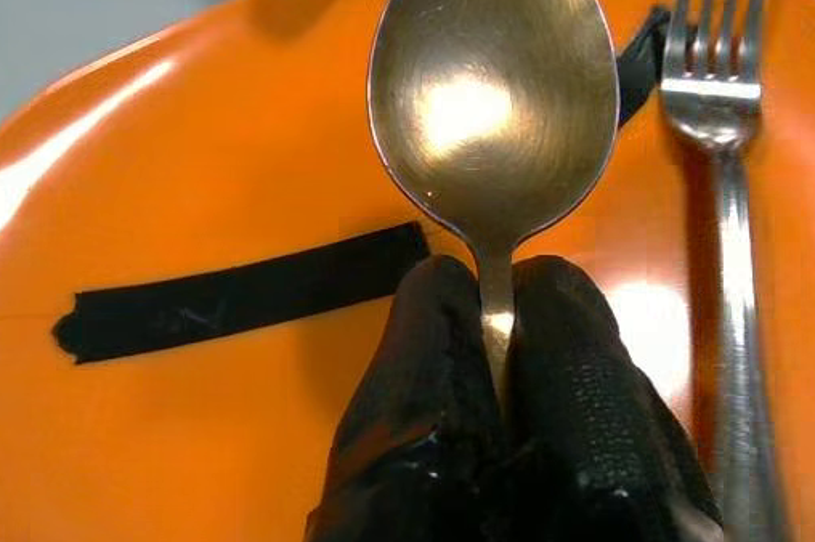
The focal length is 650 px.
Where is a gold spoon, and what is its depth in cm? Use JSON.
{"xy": [493, 68], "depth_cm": 11.0}
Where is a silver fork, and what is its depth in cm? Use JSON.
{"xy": [717, 130], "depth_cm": 14.6}
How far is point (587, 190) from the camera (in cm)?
10.9
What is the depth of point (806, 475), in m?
0.115
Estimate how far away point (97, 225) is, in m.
0.157
